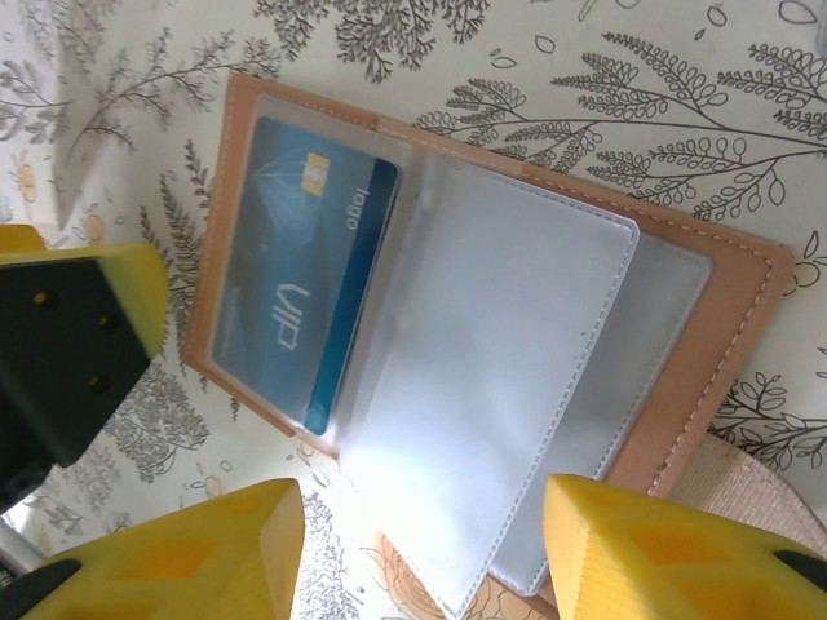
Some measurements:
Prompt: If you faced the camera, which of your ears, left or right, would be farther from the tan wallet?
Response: right

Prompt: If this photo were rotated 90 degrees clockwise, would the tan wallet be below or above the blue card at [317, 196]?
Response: below

